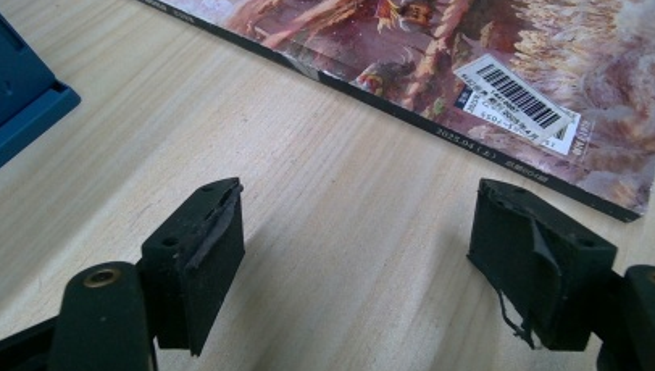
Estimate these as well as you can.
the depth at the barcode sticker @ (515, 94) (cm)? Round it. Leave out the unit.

13

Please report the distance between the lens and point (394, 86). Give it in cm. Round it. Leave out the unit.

13

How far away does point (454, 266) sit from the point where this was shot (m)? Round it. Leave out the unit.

0.10

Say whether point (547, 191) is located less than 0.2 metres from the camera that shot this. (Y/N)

Y.

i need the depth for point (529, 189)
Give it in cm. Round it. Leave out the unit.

12

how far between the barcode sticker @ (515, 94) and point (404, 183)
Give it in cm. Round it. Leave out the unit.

5

